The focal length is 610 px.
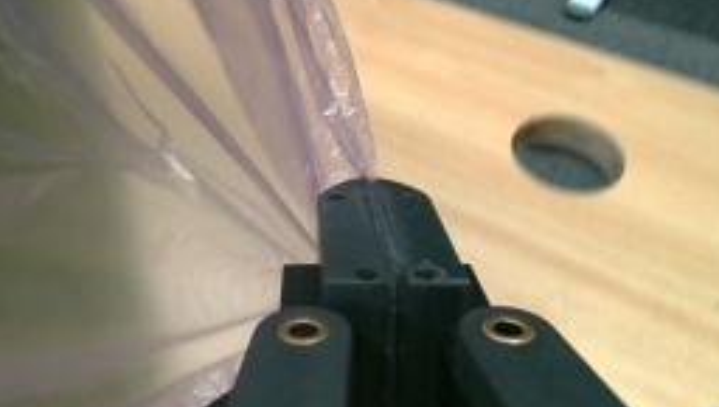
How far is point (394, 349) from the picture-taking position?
0.263 feet

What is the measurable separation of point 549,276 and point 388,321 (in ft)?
0.571

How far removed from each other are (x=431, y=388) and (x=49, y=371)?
0.587 ft

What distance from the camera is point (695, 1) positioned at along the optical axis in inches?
61.83

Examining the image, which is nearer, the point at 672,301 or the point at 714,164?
the point at 672,301

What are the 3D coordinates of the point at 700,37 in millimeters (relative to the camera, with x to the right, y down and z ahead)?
(796, -390, 1471)

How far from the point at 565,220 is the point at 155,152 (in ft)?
0.577

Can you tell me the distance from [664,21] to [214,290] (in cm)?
157.4

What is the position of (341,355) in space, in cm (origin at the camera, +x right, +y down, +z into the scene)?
(-0.2, 1.6, 6.5)

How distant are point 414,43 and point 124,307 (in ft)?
0.672

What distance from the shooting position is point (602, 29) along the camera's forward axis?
58.29 inches

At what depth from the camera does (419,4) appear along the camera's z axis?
36.1 centimetres

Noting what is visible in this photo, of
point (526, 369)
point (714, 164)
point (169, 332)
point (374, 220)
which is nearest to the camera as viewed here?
point (526, 369)

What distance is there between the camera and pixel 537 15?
4.977 feet

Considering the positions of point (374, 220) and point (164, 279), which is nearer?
point (374, 220)

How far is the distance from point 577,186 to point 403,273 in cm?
21.4

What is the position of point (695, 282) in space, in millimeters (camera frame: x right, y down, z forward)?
(126, 29, 241)

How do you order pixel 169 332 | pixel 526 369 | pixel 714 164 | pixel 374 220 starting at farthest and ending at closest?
1. pixel 714 164
2. pixel 169 332
3. pixel 374 220
4. pixel 526 369

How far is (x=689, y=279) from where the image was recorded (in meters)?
0.242

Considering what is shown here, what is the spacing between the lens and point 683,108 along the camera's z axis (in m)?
0.306

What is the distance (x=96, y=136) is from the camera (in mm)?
260

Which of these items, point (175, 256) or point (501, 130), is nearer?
point (175, 256)

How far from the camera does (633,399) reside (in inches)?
8.25
